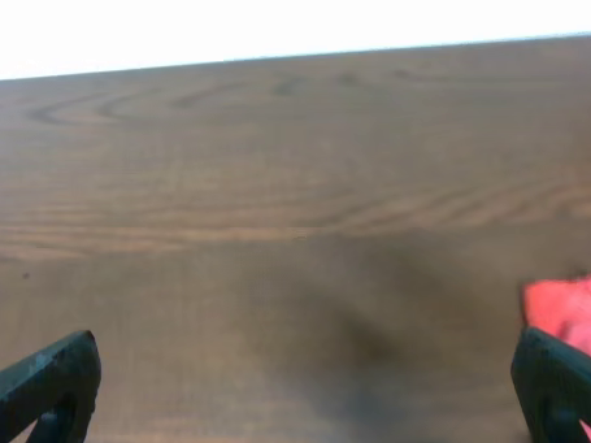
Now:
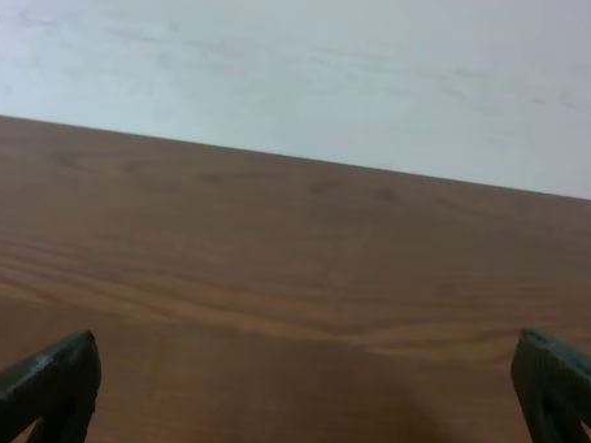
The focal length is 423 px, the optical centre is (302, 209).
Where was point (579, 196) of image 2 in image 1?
[536, 36]
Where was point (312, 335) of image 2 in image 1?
[299, 233]
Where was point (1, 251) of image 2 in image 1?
[29, 221]
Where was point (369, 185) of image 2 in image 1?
[331, 73]
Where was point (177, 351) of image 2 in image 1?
[197, 270]
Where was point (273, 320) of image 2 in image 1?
[266, 227]
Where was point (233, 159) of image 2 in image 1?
[197, 76]
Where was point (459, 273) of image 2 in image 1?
[418, 148]
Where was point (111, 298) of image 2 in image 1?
[132, 239]
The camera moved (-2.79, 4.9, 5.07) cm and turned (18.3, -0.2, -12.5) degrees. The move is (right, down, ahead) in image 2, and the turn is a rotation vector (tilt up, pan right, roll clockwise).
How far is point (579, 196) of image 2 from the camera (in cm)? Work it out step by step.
Match in image 1: (536, 36)
Lens distortion: small
With the camera's turn undone = (536, 36) rotated by (-18.3, 0.2, 12.5) degrees = (541, 229)
Parallax in x = 541 − 579 = -38 px
Pixels from centre = 541 − 302 = 239 px
Depth = (focal length × move right − pixels from centre × move ahead) ÷ parallax = (423 × (-2.79) − 239 × 5.07) ÷ (-38) = (-1180.17 − 1211.73) ÷ (-38) = -2391.9 ÷ (-38) = 62.9 cm
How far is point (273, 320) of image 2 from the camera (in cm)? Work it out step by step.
Match in image 1: (266, 227)
Lens distortion: small
With the camera's turn undone = (266, 227) rotated by (-18.3, 0.2, 12.5) degrees = (247, 359)
Parallax in y = 359 − 320 = 39 px
Pixels from centre = 359 − 209 = 150 px
Depth = (focal length × move down − pixels from centre × move ahead) ÷ parallax = (423 × 4.9 − 150 × 5.07) ÷ 39 = (2072.7 − 760.5) ÷ 39 = 1312.2 ÷ 39 = 33.6 cm
